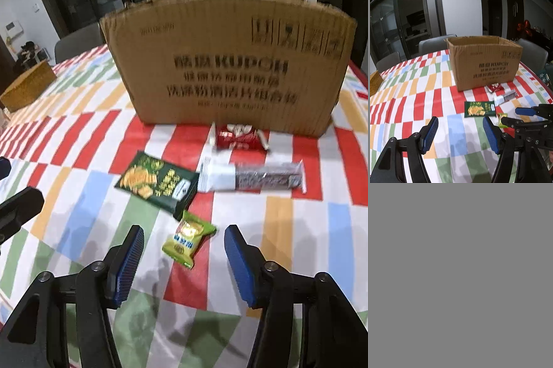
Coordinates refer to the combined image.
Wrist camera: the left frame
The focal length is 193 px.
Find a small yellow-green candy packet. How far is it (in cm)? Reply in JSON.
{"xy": [189, 240], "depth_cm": 14.7}
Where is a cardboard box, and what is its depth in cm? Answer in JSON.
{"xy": [230, 65], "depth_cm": 14.4}
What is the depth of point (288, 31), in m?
0.098
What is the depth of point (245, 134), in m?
0.186
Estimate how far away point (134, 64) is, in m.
0.162
